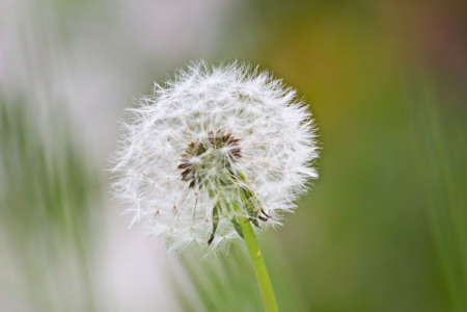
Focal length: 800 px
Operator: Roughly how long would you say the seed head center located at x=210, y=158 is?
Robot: 13 mm
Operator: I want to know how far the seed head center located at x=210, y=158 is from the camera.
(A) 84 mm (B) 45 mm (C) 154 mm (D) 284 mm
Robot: C
